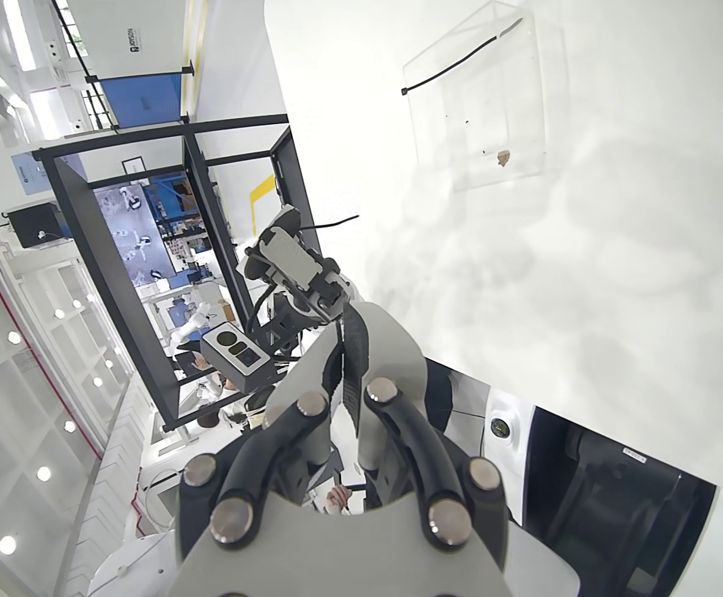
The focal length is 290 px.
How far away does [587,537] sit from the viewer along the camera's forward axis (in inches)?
22.79

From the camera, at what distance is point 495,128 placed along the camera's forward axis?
24.9 centimetres

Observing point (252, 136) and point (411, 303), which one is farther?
point (252, 136)

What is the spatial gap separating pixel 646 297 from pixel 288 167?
3.637 ft

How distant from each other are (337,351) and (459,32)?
0.978ft

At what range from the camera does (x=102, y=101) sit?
2.953 meters

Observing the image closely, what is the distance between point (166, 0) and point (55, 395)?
4.484 metres

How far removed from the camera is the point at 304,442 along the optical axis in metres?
0.075

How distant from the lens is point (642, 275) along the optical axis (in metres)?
0.197

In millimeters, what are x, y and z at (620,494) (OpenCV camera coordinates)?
(518, 392, 554)

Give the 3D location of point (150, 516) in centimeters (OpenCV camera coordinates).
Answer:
(-279.0, 289.0, 361.0)

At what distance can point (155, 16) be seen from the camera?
88.55 inches

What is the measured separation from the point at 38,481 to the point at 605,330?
4.693m

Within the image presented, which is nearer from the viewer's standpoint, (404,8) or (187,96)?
(404,8)

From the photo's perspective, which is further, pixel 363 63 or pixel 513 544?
pixel 513 544

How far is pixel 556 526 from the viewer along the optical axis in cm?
62.7

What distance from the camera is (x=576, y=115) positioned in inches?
7.82
